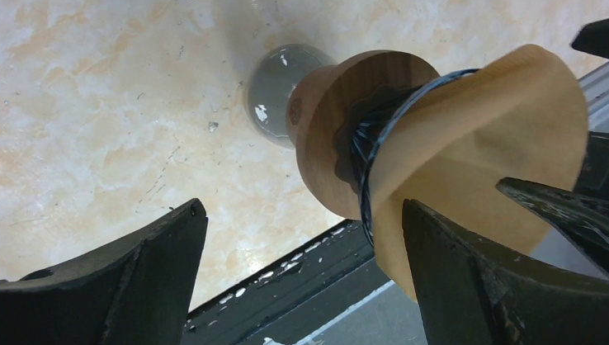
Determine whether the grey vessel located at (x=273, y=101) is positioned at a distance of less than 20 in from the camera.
Yep.

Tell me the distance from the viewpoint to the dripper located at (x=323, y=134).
The camera is 7.3 in from the dripper located at (x=323, y=134).

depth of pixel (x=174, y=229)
The depth is 4.5 in.

